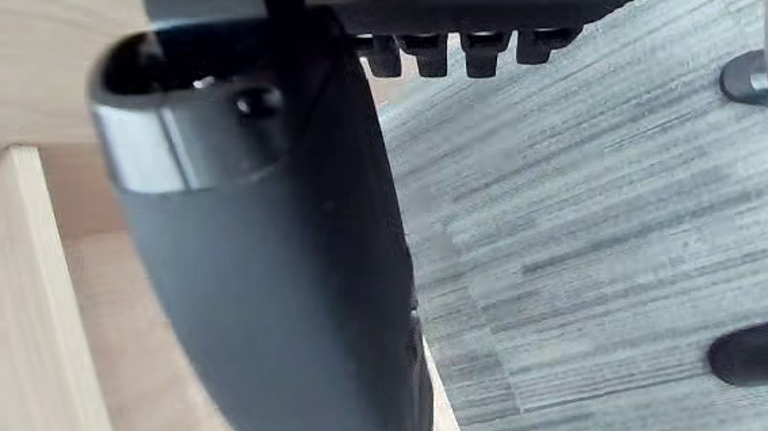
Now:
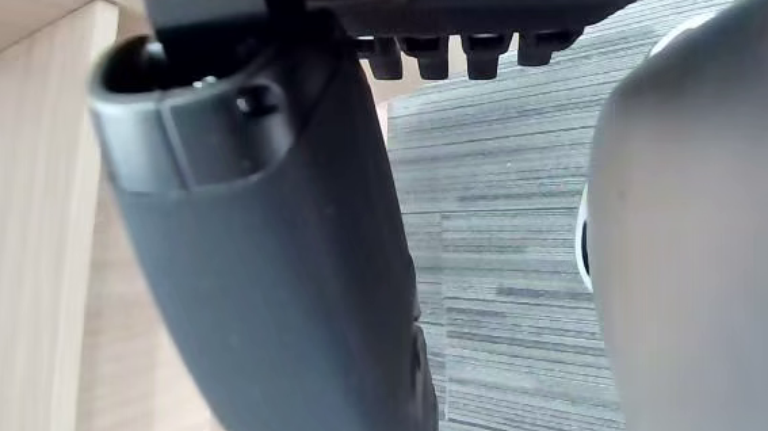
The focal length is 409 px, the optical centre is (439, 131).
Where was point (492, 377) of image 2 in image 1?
[550, 354]
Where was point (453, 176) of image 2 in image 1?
[439, 180]
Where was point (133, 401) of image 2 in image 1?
out of view
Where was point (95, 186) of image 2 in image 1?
[79, 342]
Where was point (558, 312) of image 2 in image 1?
[587, 268]
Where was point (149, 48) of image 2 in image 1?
on the gripper
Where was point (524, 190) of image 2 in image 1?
[512, 166]
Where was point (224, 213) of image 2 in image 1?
on the gripper
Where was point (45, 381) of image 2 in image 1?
out of view
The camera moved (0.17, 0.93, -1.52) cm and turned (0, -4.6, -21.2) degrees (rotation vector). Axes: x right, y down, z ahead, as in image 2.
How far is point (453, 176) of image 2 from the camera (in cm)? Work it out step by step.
Same point in image 1: (439, 180)
Lens distortion: small
Without the rotation = (439, 180) rotated by (0, 4.6, 21.2) degrees = (453, 183)
Disparity in y = 183 - 176 = 7 px, too small to triangulate
Depth ~ 71.0 cm
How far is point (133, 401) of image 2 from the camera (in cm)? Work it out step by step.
Same point in image 1: out of view, so can't triangulate
Depth ~ 65.8 cm
